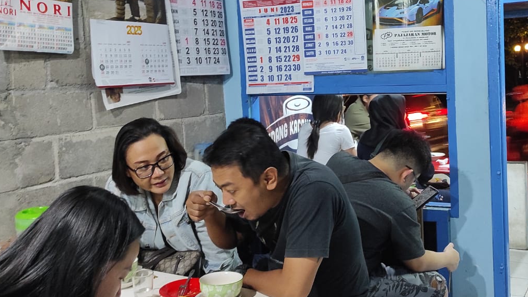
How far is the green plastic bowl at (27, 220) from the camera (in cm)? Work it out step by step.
Endpoints: (16, 234), (45, 206)
True size ≈ 17.0 cm
Apparent size = √((45 - 16)² + (234 - 206)²) = 40 px
Focal length ≈ 560 px
Distance = focal length · true size / apparent size = 560 · 17.0 / 40 = 238.0 cm
